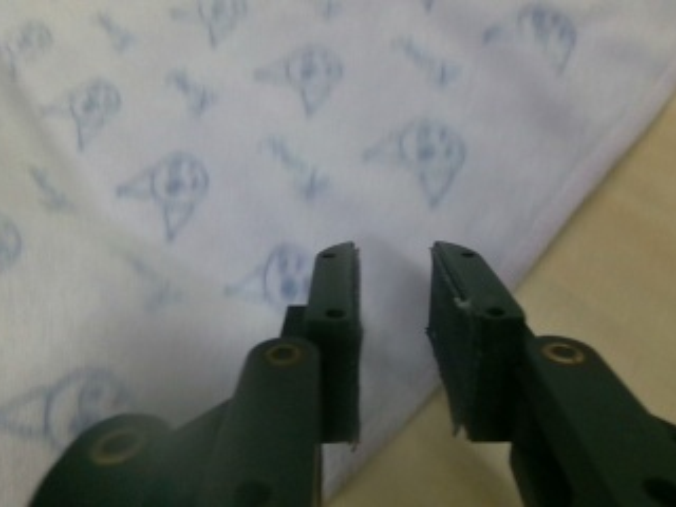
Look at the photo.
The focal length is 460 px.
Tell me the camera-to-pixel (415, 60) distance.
Looks like 0.165 meters.
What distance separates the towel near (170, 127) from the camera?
That's 0.173 meters.
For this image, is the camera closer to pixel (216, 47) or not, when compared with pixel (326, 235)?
No.
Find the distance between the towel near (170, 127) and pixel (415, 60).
About 0.094 meters apart.
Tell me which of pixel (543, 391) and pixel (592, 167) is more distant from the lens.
My answer is pixel (592, 167).
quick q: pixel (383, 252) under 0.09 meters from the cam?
No.
